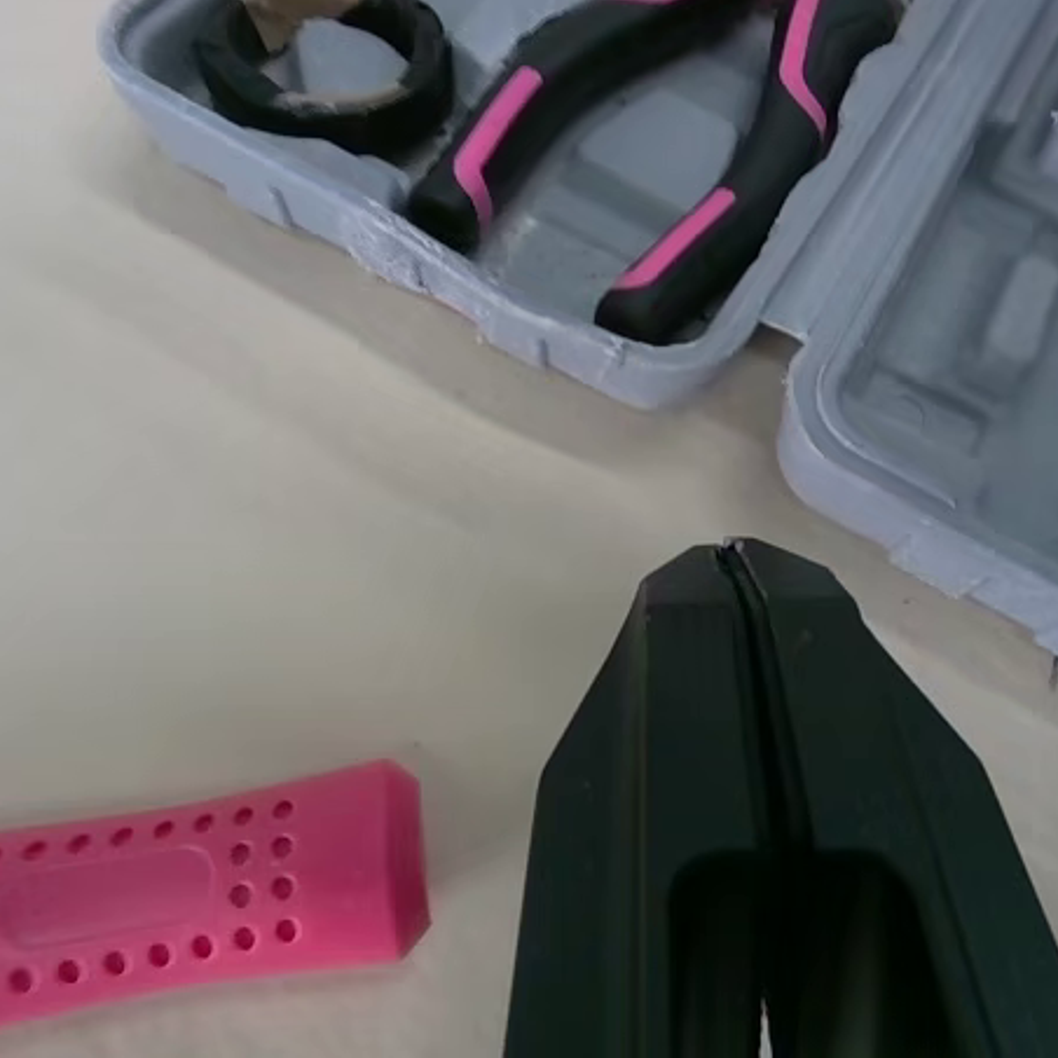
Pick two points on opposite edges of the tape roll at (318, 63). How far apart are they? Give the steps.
True size ≈ 4.2 cm
Edges: (197, 63), (450, 63)
Size in the image = 450 - 197 = 253 px
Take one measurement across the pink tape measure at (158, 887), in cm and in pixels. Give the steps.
True size ≈ 2.0 cm
Edges: (146, 814), (176, 987)
Size in the image = √((176 - 146)² + (987 - 814)²) = 176 px
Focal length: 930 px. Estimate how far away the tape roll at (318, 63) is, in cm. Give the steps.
Distance from the camera = focal length × true size / size in the image = 930 × 4.2 / 253 = 15.4 cm
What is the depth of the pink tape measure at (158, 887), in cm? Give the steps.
Distance from the camera = focal length × true size / size in the image = 930 × 2.0 / 176 = 10.6 cm
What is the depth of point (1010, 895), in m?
0.057
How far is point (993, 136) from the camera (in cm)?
17.8
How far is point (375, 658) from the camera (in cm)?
13.7
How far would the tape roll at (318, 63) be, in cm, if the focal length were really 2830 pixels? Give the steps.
Distance from the camera = focal length × true size / size in the image = 2830 × 4.2 / 253 = 47.0 cm
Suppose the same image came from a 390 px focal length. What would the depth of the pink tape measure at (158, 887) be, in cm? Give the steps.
Distance from the camera = focal length × true size / size in the image = 390 × 2.0 / 176 = 4.4 cm
